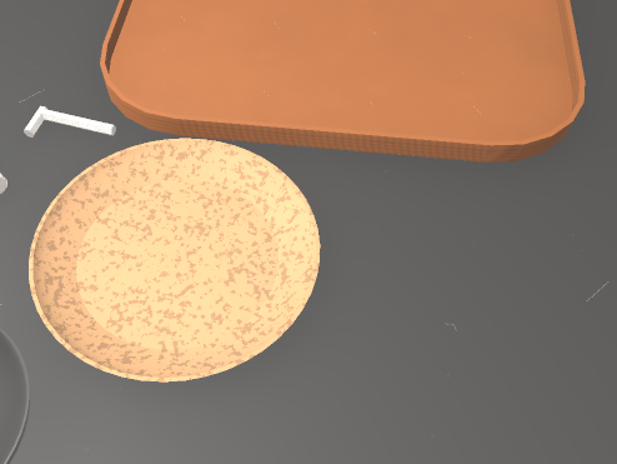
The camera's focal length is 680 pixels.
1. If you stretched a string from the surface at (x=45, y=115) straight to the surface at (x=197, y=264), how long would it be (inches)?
6.0
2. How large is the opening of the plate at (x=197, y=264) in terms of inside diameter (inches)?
6.1
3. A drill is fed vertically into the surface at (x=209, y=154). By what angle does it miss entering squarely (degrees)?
32
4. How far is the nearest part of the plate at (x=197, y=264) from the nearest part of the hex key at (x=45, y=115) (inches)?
1.1
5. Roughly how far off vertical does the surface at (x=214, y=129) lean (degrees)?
0
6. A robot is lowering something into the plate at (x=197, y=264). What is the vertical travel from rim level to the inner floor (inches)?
0.5
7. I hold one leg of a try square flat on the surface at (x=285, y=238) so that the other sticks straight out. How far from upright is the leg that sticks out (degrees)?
25
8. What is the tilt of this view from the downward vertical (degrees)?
35
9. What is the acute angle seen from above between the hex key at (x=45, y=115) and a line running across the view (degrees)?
15
